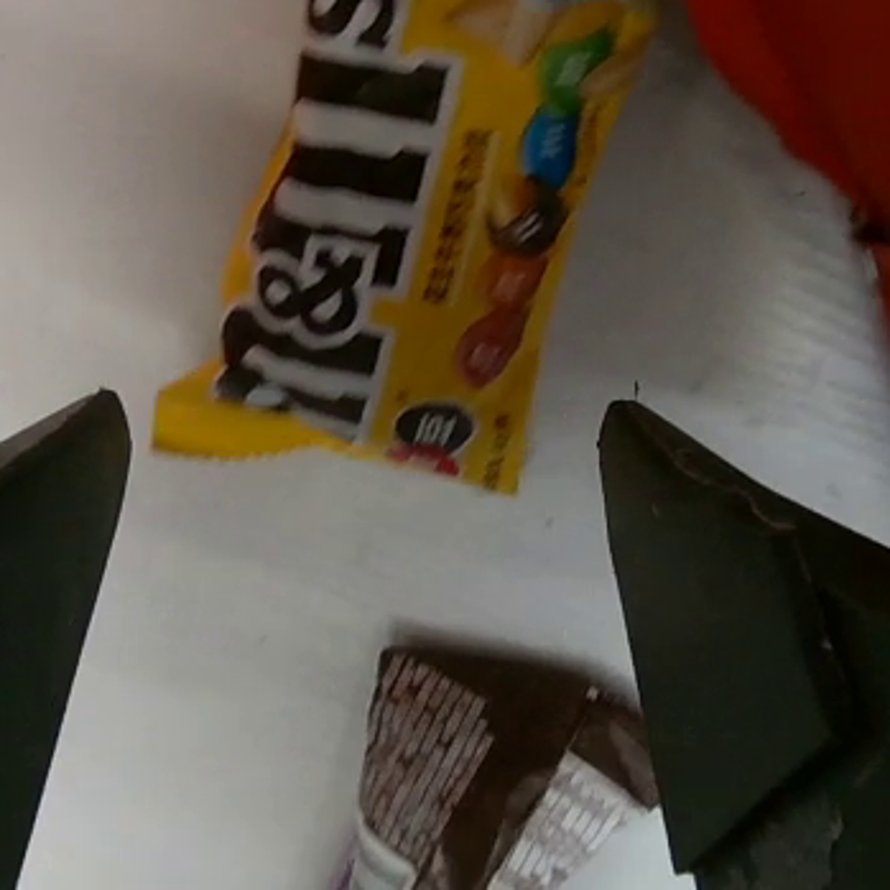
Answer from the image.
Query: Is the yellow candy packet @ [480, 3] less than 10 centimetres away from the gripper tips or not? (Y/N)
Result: Y
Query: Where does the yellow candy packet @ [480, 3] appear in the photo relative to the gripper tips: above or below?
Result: above
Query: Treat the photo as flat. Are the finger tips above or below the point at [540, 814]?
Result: above
